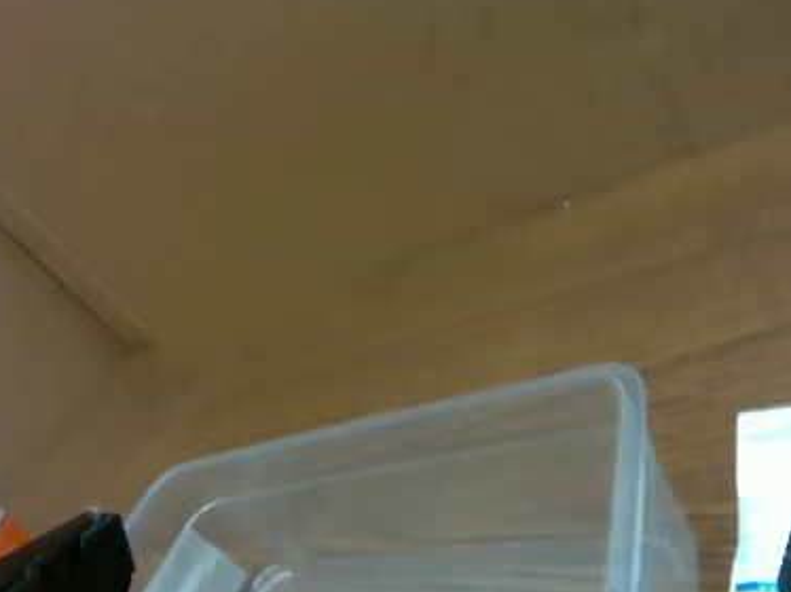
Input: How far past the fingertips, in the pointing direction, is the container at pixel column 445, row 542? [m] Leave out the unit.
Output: 0.230
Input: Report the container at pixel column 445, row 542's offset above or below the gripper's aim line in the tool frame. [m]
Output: 0.221 down
